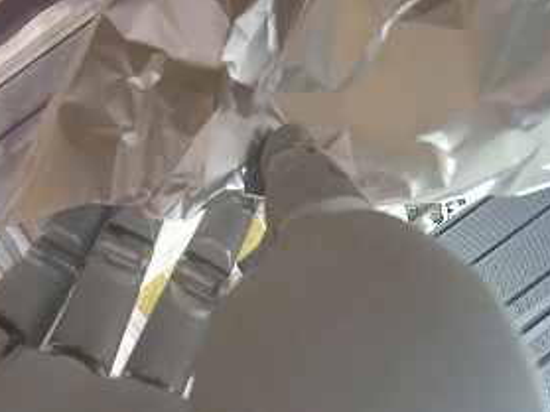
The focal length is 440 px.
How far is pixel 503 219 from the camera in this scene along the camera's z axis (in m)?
2.01

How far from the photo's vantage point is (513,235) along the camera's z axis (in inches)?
76.77

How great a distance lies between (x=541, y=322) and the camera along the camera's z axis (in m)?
1.64

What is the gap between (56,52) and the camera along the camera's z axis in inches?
21.88
